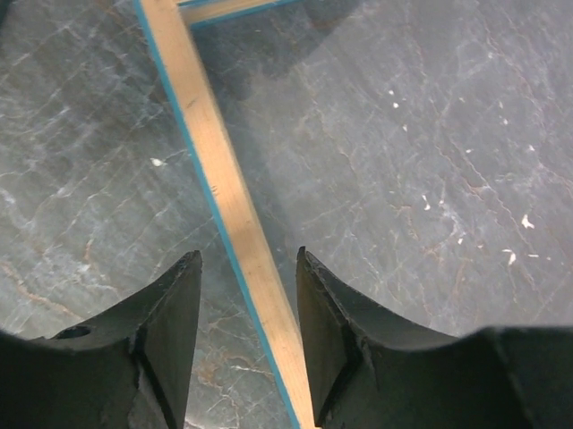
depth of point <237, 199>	17.6 centimeters.
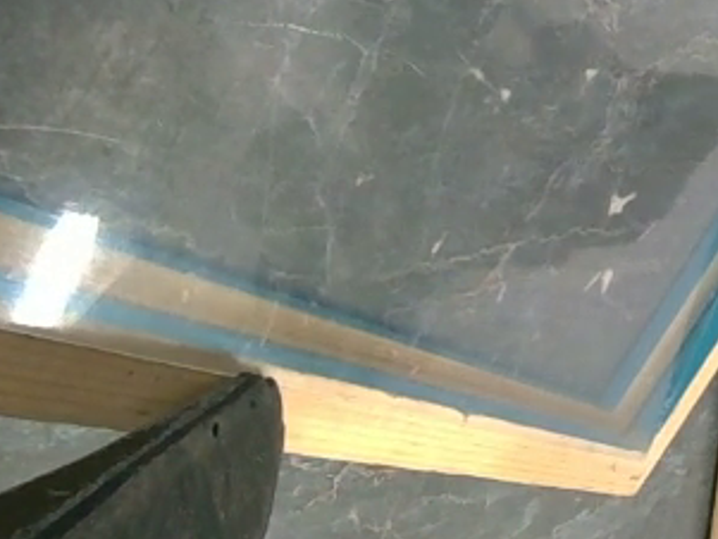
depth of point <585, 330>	26.8 centimeters.
